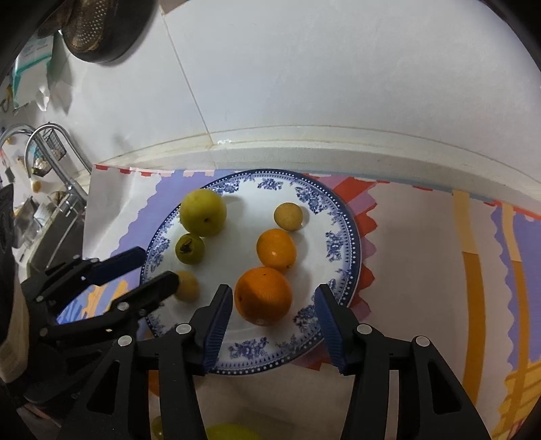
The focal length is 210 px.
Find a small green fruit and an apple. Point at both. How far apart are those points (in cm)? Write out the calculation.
Small green fruit: pixel (190, 246), depth ≈ 17.9 cm
Apple: pixel (203, 211), depth ≈ 18.5 cm
Gap across the image ≈ 3.4 cm
Depth gap = 18.5 - 17.9 = 0.6 cm
Straight-line distance = sqrt(gap across the image^2 + depth gap^2) = sqrt(3.4^2 + 0.6^2) = 3.5 cm
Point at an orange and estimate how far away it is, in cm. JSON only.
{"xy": [263, 297], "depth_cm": 11.5}
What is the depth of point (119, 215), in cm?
30.1
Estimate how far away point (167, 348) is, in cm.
6.0
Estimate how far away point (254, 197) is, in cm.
23.1
